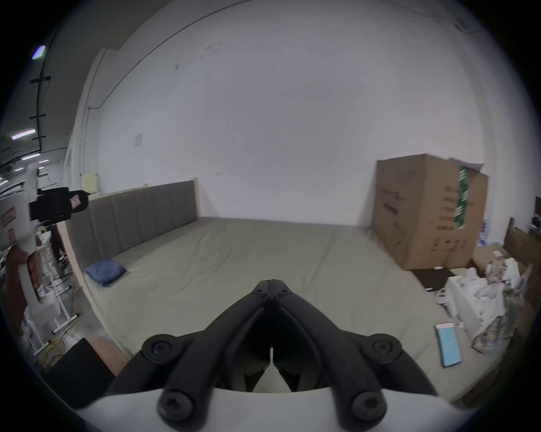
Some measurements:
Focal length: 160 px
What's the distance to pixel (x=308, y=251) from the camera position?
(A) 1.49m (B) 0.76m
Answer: (B)
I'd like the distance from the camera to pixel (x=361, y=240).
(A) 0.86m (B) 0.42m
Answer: (A)
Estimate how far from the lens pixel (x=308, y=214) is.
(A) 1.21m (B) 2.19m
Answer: (A)
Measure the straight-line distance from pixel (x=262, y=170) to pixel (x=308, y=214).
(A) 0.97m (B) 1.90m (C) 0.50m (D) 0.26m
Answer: (C)
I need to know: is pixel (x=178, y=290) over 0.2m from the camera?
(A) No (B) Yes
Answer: (B)
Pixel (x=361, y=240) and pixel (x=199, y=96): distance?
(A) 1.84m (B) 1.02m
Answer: (A)
